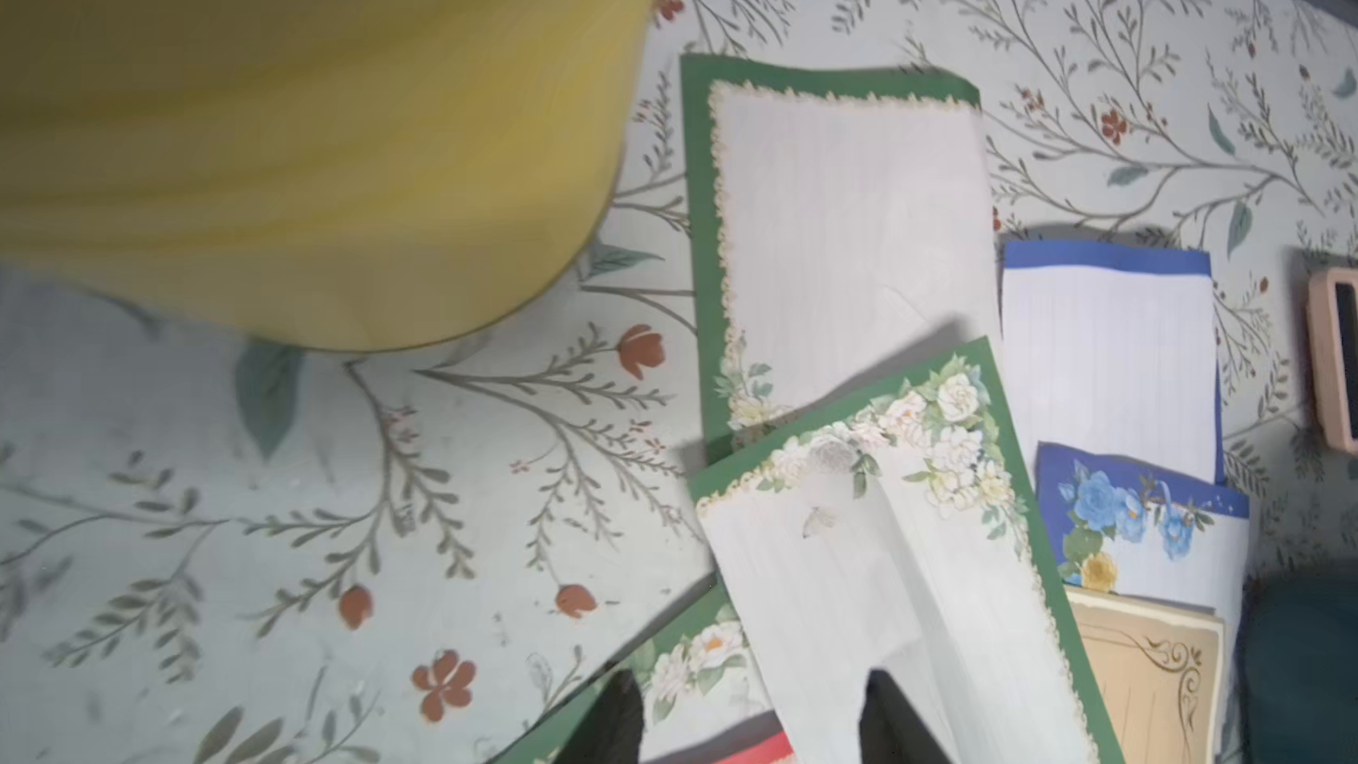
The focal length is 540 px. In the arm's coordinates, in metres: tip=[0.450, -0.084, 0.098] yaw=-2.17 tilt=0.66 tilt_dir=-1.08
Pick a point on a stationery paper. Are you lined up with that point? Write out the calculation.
Stationery paper: pixel (873, 526)
Spot straight below the gripper: (662, 589)
Gap right in the image ≈ 0.076 m
Gap up in the image ≈ 0.015 m
Image right, in the arm's axes = (cos(yaw), sin(yaw)) = (cos(-2.17), sin(-2.17)) = (-0.564, -0.826)
Image up, in the arm's axes = (-sin(yaw), cos(yaw)) = (0.826, -0.564)
Move = gap right × image right + gap up × image up = 0.076 × (-0.564, -0.826) + 0.015 × (0.826, -0.564) = (-0.030, -0.071) m
Goal = tip + move = (0.450, -0.084) + (-0.030, -0.071) = (0.420, -0.155) m
Distance to move = √((-0.030)² + (-0.071)²) = 0.077 m
Lined up (within 0.02 m)? 0.077 ≥ 0.02, so no
